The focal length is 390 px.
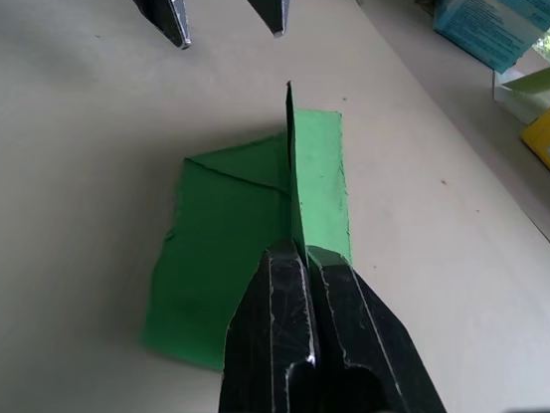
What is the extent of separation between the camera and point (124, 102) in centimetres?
15.6

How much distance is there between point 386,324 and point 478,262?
0.149 meters

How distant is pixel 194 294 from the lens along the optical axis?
0.118 meters

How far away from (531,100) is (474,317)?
0.821ft

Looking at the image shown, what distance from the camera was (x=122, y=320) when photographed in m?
0.107

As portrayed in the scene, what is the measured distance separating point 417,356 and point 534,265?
7.49 inches

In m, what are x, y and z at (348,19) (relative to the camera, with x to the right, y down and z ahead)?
(0.058, -0.146, 0.304)

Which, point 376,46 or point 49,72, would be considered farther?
point 376,46

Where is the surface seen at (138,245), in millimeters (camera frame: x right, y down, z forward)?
(-42, 12, 122)

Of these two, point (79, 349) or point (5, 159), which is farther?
point (5, 159)

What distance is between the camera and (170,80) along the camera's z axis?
17.6 centimetres

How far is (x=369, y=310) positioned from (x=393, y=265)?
0.102m

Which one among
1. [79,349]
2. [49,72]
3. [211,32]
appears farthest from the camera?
[211,32]

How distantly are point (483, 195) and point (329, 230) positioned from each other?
6.04 inches

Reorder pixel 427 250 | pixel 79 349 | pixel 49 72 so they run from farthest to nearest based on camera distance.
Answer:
pixel 427 250 → pixel 49 72 → pixel 79 349

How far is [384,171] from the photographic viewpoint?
0.205m

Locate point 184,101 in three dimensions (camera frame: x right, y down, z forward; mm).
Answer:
(-40, -46, 172)

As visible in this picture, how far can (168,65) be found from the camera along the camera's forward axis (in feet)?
0.597

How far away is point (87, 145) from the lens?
0.444 feet

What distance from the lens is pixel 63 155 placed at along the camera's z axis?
5.08 inches

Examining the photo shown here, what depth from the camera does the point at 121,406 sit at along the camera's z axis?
95 millimetres

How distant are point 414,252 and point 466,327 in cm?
3.7

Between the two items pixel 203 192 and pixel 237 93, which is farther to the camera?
pixel 237 93
